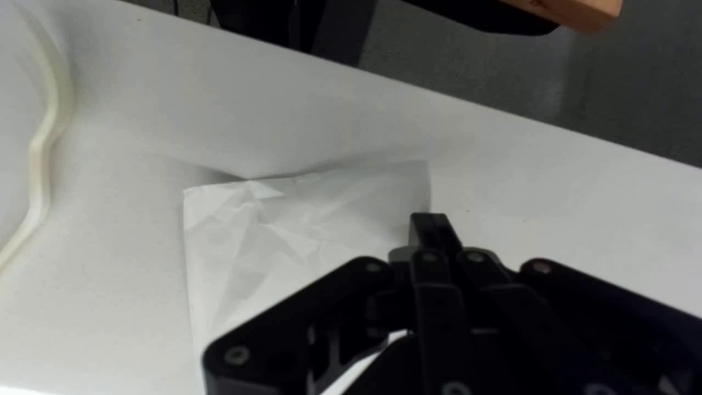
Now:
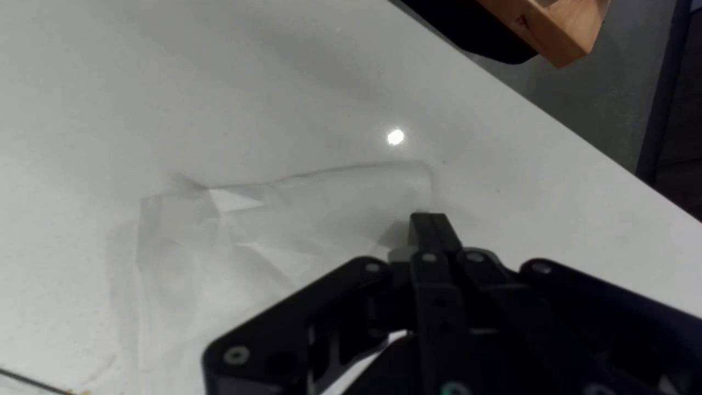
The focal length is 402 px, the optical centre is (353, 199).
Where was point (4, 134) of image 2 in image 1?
[136, 294]
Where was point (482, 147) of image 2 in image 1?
[503, 183]
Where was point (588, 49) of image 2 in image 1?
[615, 13]
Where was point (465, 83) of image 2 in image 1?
[476, 127]
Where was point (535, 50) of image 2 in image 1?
[556, 23]
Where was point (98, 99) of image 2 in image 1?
[186, 248]
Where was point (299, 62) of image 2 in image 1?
[324, 164]
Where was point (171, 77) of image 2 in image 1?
[230, 213]
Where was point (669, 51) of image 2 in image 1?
out of view
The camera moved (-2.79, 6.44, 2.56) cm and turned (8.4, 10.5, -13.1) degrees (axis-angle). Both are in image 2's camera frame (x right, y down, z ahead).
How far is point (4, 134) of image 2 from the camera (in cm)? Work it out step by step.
Match in image 1: (136, 294)
Lens distortion: small
Without the rotation = (136, 294) rotated by (-8.4, -10.5, 13.1) degrees = (-10, 305)
Shift in y = 305 - 134 = 171 px
Pixels from centre = 305 - 199 = 106 px
Depth = (focal length * move down - pixels from centre * move ahead) / shift = (402 * 6.44 - 106 * 2.56) / 171 = (2588.88 - 271.36) / 171 = 2317.52 / 171 = 13.6 cm
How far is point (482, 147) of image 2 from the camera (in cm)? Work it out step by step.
Match in image 1: (503, 183)
Lens distortion: small
Without the rotation = (503, 183) rotated by (-8.4, -10.5, 13.1) degrees = (418, 266)
Shift in y = 266 - 147 = 119 px
Pixels from centre = 266 - 199 = 67 px
Depth = (focal length * move down - pixels from centre * move ahead) / shift = (402 * 6.44 - 67 * 2.56) / 119 = (2588.88 - 171.52) / 119 = 2417.36 / 119 = 20.3 cm
